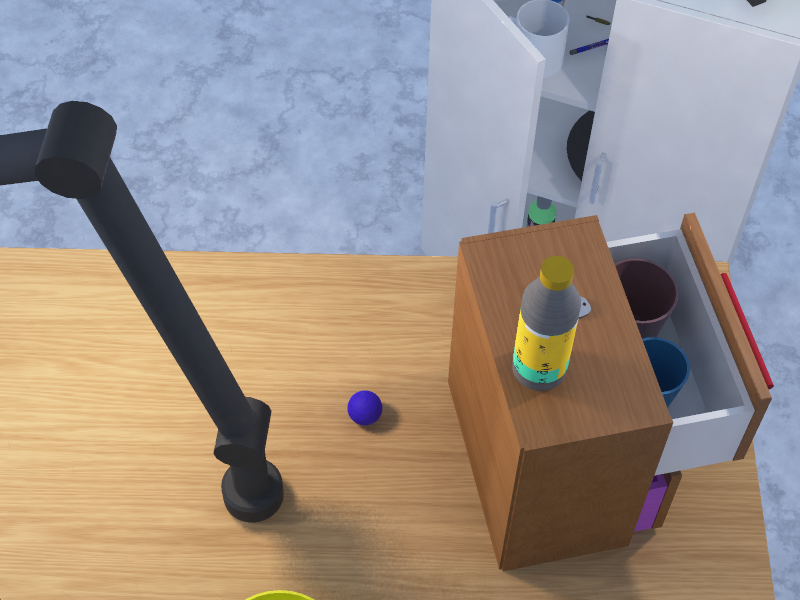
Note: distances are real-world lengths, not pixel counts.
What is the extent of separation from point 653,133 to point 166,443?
107.6 centimetres

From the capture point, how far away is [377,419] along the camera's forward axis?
1704 mm

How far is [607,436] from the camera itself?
1.381m

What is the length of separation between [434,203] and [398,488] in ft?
3.680

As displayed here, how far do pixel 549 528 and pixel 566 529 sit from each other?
0.024 metres

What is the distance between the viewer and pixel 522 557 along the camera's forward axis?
62.80 inches

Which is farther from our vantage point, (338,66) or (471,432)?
(338,66)

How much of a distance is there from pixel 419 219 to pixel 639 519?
1417 mm

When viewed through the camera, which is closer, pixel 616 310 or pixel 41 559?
pixel 616 310

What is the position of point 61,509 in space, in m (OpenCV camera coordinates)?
(-0.399, 0.247, 1.654)

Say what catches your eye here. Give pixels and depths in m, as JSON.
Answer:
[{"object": "ball", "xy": [364, 407], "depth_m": 1.689}]

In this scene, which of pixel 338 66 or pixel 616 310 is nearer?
pixel 616 310

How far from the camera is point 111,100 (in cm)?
311.7

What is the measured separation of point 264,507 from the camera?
162.3 centimetres

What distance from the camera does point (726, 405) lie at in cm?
149.3

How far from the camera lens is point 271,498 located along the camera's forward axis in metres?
1.627

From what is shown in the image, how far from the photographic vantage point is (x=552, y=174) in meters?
2.651

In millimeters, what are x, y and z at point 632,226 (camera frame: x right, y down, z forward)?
(429, -135, 2587)
